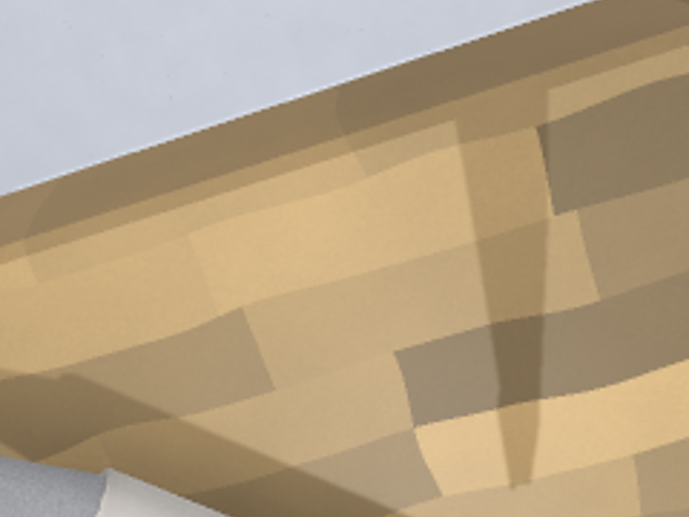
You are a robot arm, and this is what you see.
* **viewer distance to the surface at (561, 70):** 113 millimetres
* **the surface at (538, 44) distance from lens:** 124 millimetres
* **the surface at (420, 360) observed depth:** 132 millimetres
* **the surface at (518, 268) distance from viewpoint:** 125 millimetres
